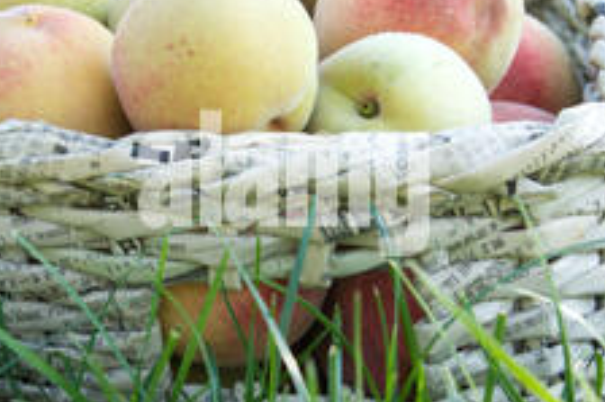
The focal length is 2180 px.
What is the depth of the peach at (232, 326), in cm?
61.4
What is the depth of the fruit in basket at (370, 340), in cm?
62.5
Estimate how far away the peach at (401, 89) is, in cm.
65.3
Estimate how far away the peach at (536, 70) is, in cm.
73.4
